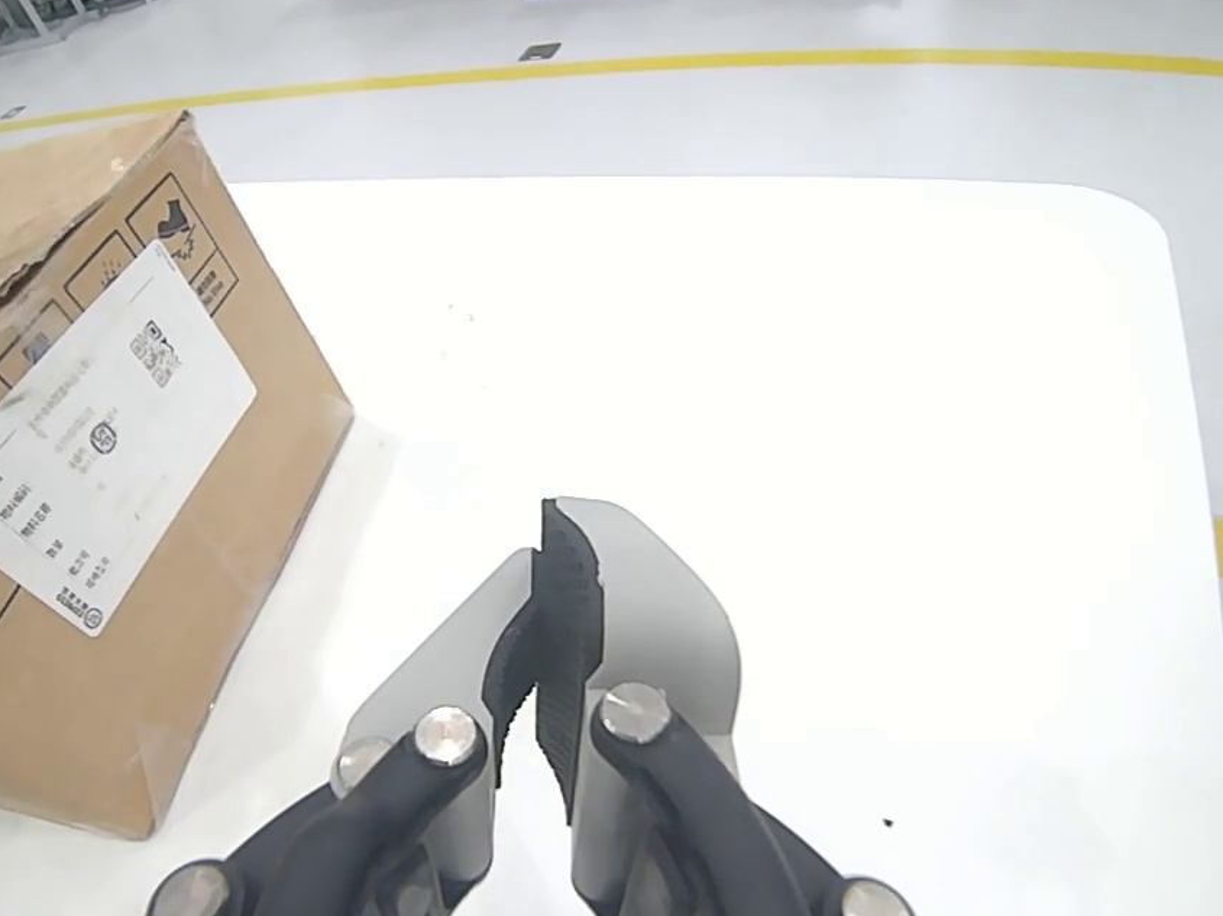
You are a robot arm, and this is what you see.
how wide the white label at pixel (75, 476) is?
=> 7.2 cm, roughly.
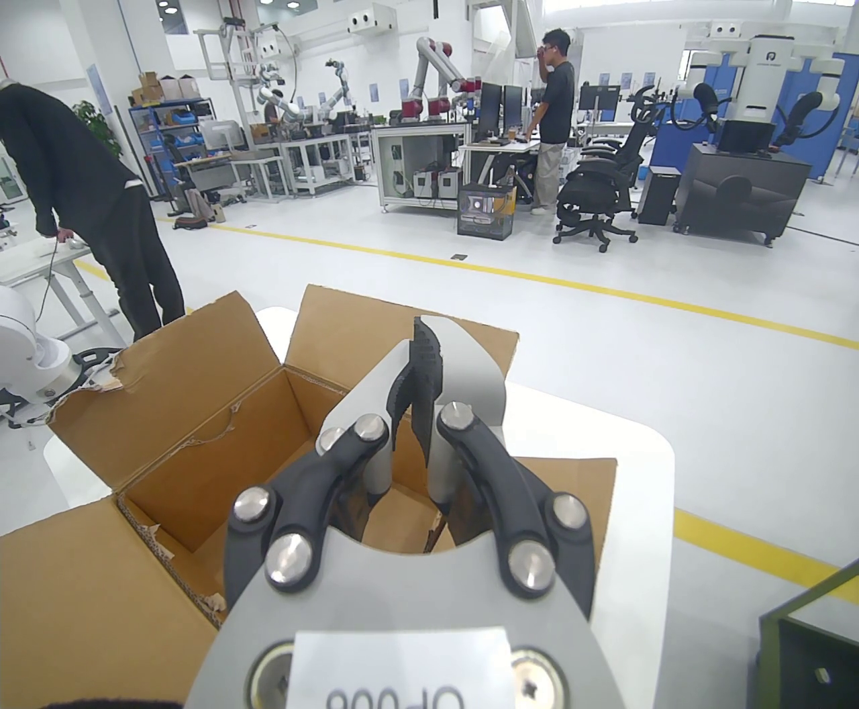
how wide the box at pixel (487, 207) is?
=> 50.2 cm, roughly.
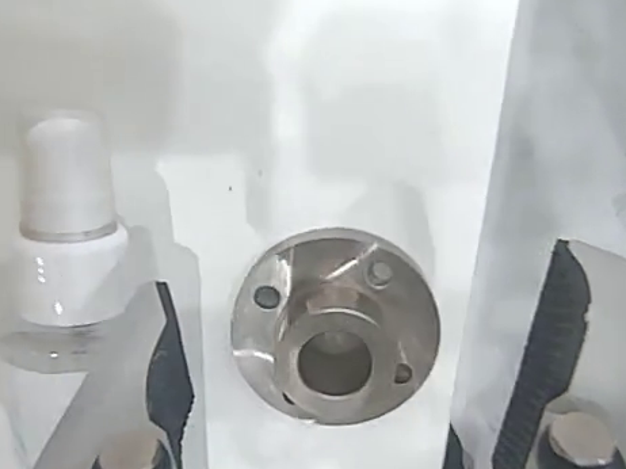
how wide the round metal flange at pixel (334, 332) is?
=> 5.5 cm, roughly.
